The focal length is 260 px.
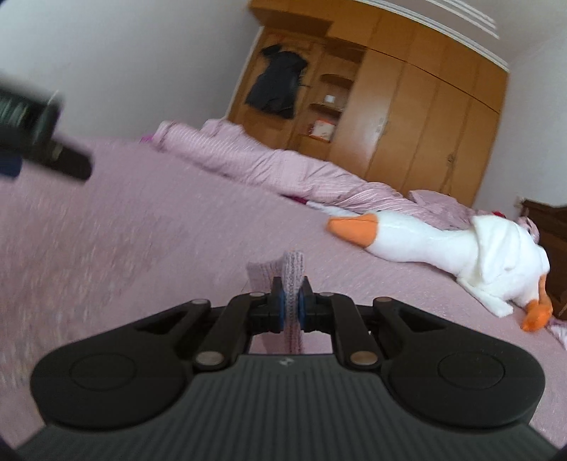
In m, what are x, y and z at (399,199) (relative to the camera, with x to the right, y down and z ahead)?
(0.389, -0.074, 0.866)

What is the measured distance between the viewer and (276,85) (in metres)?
2.796

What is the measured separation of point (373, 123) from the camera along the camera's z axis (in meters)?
2.348

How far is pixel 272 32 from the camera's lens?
284.2 cm

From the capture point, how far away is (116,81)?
146.2cm

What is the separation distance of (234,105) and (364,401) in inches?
140.44

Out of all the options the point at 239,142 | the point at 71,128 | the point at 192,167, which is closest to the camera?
the point at 192,167

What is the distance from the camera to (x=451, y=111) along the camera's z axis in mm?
2130

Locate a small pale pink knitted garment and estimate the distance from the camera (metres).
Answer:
(291, 279), 0.122 metres

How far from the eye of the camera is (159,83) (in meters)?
1.883

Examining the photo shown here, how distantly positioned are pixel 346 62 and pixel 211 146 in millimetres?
2720

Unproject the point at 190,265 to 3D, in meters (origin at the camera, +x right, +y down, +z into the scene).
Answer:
(-0.115, 0.054, 0.295)

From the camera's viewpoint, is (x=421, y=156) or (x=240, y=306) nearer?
(x=240, y=306)

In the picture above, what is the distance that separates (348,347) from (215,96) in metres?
3.197

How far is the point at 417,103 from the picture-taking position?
2.196m

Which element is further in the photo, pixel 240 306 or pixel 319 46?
pixel 319 46

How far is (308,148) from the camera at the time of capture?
269.1 centimetres

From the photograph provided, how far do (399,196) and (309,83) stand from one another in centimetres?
255.7
